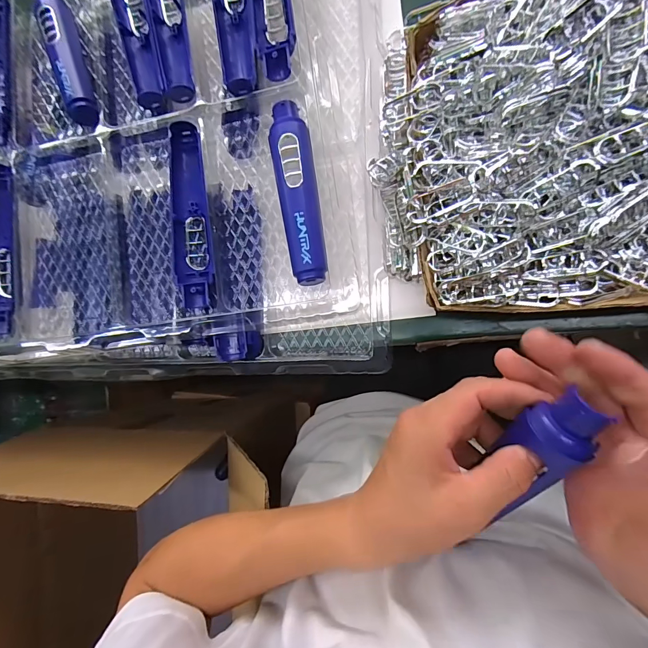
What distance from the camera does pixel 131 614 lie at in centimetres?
28.6

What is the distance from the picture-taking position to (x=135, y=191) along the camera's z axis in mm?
372

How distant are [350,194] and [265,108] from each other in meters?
0.122

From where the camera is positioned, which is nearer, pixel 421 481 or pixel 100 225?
pixel 421 481

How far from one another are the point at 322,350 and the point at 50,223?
0.318 m

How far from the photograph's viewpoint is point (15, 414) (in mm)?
936

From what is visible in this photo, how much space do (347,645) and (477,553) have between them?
0.375 feet

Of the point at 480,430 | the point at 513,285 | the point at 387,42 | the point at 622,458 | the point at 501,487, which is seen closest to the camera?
the point at 622,458

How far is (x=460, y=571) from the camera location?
271 millimetres

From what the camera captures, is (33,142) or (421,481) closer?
(421,481)

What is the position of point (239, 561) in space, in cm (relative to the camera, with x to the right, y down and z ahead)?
(-6.6, 18.5, 28.2)

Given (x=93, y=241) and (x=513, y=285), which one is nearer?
(x=513, y=285)

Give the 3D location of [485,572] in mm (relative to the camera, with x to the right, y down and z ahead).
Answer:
(115, 178, 267)

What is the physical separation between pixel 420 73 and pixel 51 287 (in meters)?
0.407

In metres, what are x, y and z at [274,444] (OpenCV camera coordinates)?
(-0.108, 0.258, 0.783)

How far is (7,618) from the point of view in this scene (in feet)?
1.781

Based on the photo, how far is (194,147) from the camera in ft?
1.158

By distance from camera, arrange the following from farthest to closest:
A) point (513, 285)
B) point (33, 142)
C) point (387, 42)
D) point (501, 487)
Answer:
point (33, 142), point (387, 42), point (513, 285), point (501, 487)

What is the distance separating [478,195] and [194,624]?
402mm

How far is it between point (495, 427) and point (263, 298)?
8.84 inches

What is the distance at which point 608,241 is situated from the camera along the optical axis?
0.283 meters

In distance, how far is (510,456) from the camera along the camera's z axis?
0.220 m

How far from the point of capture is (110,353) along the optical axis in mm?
405
